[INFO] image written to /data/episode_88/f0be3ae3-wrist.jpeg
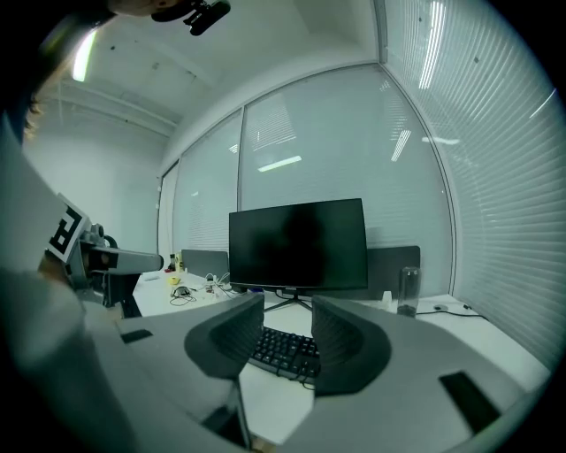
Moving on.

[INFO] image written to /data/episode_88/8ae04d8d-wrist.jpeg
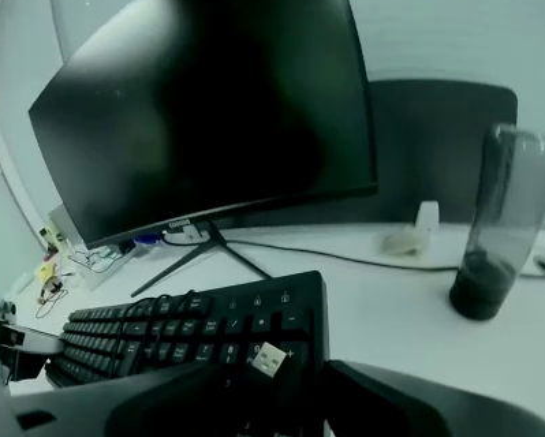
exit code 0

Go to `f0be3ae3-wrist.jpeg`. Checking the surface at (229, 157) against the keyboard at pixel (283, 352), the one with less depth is the keyboard at pixel (283, 352).
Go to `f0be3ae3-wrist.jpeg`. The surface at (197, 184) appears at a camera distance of 48.9 in.
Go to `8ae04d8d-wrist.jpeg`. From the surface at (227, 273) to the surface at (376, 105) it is 14.6 in.
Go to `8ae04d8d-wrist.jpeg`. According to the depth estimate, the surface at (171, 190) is 12.3 in from the camera.
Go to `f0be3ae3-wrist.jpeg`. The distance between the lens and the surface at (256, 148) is 35.3 in.
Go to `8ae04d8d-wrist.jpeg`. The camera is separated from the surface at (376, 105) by 11.3 in.
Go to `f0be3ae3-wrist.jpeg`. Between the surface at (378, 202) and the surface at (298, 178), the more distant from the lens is the surface at (298, 178).
